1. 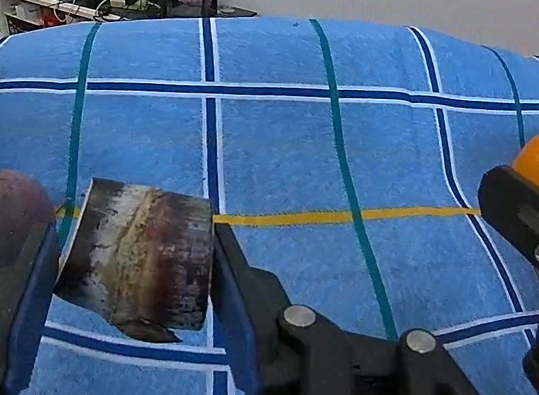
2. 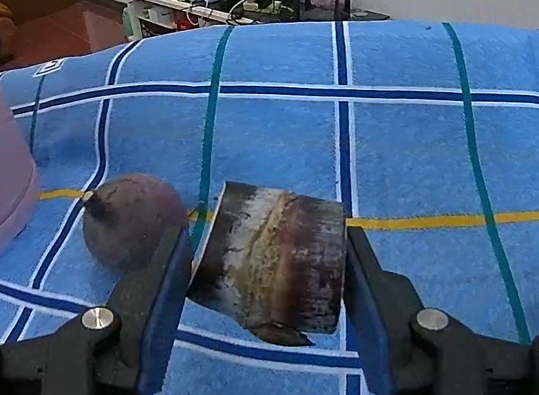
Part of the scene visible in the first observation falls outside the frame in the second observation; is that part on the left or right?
right
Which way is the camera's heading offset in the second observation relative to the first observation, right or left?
left
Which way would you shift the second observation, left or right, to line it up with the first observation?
left
